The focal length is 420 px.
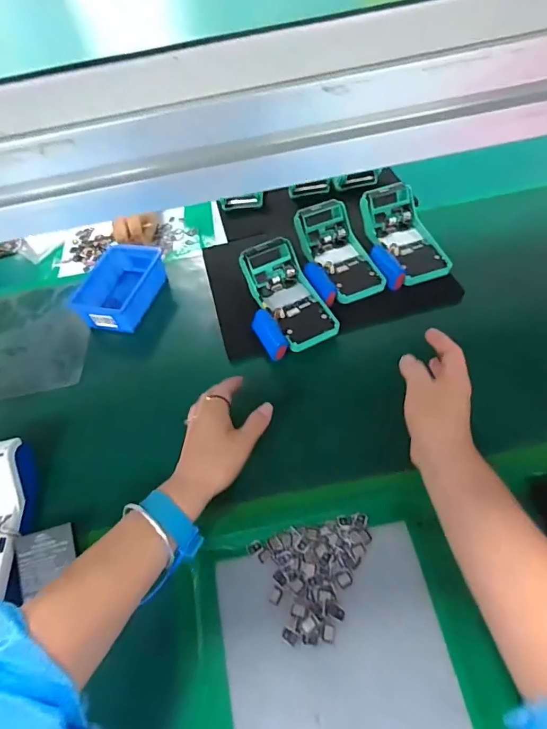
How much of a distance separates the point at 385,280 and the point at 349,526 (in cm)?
33.8

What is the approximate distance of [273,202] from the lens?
800 millimetres

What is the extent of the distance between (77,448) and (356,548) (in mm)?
375

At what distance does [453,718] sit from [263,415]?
299mm

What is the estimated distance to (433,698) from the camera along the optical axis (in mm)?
344

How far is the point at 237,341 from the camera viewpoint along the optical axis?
0.59 meters

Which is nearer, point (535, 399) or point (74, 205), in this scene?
point (74, 205)

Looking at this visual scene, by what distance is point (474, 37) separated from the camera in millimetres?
162

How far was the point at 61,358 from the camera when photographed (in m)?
0.61

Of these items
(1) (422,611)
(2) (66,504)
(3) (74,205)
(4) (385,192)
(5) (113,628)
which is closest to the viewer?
(3) (74,205)

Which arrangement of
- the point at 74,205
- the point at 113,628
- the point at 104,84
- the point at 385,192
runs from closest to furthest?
1. the point at 104,84
2. the point at 74,205
3. the point at 113,628
4. the point at 385,192

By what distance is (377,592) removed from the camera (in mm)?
393

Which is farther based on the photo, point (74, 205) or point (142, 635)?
point (142, 635)

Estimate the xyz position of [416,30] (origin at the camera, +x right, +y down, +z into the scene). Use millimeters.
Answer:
(55, -128, 159)

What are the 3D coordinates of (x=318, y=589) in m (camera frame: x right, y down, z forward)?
(0.043, 0.217, 0.399)

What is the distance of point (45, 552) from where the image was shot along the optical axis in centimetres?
42.2

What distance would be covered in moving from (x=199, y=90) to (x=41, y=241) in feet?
2.56

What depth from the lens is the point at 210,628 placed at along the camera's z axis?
398 mm

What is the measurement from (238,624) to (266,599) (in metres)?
0.03

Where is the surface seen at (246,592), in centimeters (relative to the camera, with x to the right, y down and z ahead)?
(-2.6, 22.2, 40.4)

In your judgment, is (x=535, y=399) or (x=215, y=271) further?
(x=215, y=271)

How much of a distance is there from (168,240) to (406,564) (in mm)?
657

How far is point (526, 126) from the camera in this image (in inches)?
8.00
